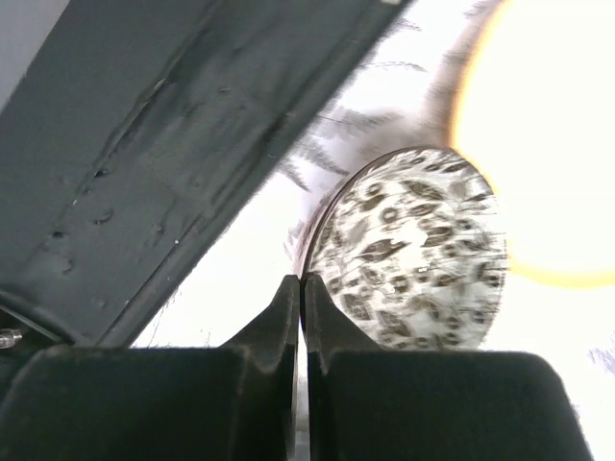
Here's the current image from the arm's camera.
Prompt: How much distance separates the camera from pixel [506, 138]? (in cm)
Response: 22.2 cm.

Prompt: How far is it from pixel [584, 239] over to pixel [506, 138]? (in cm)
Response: 9.1 cm.

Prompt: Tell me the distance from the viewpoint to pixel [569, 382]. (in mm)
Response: 293 mm.

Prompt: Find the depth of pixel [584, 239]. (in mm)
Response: 246 mm.

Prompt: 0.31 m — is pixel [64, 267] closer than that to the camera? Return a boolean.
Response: True

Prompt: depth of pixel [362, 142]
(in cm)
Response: 22.4 cm.

